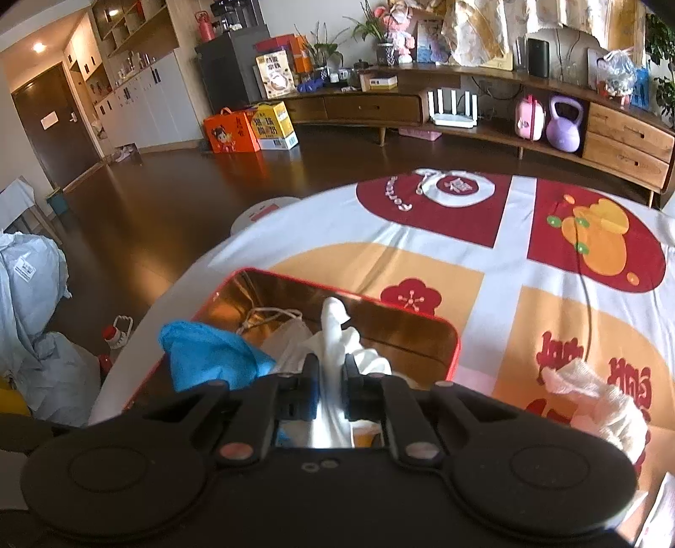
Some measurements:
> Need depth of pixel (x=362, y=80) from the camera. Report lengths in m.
About 1.416 metres
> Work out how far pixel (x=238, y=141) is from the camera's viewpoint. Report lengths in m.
About 2.012 metres
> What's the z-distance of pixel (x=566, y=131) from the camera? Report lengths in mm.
About 998 millimetres
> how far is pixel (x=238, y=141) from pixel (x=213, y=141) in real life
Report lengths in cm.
About 29.6 centimetres
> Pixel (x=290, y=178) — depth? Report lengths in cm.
About 163.2 centimetres
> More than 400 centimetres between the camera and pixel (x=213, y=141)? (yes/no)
No
